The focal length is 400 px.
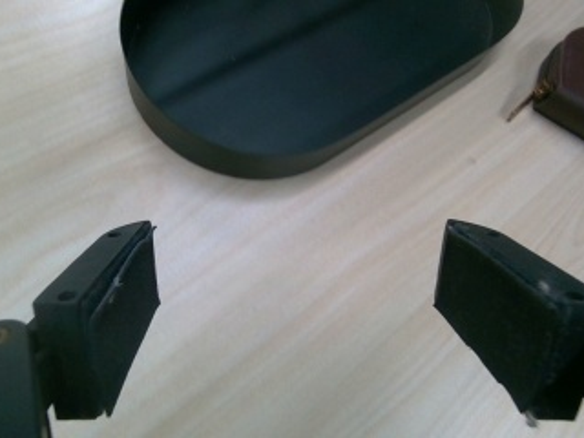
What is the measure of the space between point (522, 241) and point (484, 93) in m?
0.110

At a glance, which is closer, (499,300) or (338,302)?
(499,300)

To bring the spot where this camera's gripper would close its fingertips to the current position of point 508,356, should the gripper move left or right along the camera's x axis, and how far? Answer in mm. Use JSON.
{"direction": "right", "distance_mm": 41}

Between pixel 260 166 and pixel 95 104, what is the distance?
0.329ft

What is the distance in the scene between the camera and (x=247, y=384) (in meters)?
0.184

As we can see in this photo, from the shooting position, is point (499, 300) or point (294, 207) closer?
point (499, 300)

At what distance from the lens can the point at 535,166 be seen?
28.0cm

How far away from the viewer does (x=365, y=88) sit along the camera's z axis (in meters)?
0.264

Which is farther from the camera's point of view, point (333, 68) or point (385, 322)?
point (333, 68)

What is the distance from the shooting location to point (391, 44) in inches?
11.18

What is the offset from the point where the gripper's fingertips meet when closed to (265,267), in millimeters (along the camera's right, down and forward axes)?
(-14, 19, 93)

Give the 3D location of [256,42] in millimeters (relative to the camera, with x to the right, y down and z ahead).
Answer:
(-23, -114, 254)

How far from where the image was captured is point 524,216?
0.262m

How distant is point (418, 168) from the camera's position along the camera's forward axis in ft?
0.833

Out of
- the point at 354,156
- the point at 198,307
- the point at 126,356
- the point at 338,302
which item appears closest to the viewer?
the point at 126,356

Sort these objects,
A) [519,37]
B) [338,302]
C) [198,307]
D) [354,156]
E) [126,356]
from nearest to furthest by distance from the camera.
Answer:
[126,356], [198,307], [338,302], [354,156], [519,37]

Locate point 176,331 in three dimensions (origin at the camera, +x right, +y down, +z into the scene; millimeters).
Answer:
(-55, 53, 183)

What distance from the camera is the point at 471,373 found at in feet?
0.707

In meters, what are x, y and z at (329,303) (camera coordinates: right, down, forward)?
(0.019, 0.044, 0.208)

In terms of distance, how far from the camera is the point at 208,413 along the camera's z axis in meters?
0.175

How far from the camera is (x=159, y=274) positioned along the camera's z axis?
0.624 feet

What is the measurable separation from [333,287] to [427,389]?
0.227 ft

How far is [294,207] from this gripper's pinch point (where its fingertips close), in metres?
0.110

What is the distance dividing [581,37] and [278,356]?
309mm

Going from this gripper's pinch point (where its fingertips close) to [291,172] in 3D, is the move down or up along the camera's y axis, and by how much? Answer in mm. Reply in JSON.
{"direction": "up", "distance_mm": 32}

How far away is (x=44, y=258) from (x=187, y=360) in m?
0.084
